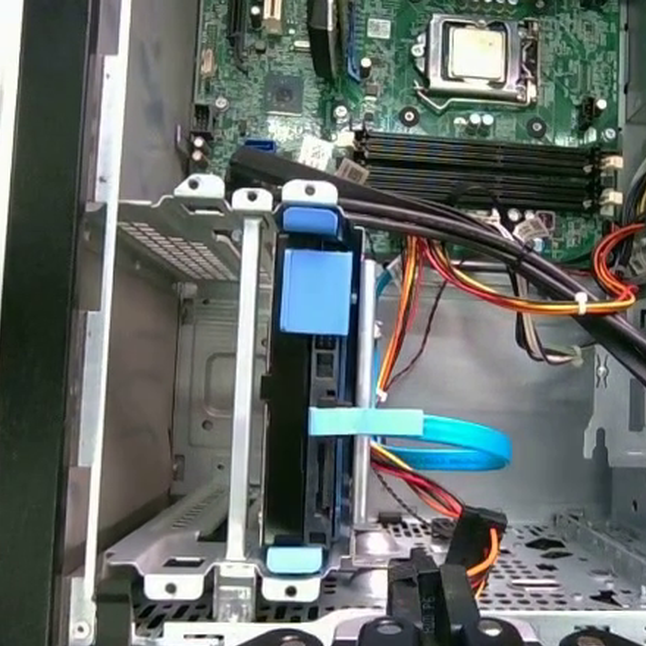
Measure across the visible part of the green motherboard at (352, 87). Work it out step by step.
Actual size ≈ 24.5 cm
Endpoints: (196, 87), (617, 87)
Apparent size = 617 - 196 = 421 px
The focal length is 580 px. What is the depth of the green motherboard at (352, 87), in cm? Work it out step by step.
Depth = focal length * actual size / apparent size = 580 * 24.5 / 421 = 33.8 cm
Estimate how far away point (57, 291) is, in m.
0.159
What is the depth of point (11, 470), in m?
0.156
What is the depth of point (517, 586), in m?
0.227
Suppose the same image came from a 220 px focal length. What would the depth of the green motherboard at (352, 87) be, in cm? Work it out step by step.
Depth = focal length * actual size / apparent size = 220 * 24.5 / 421 = 12.8 cm
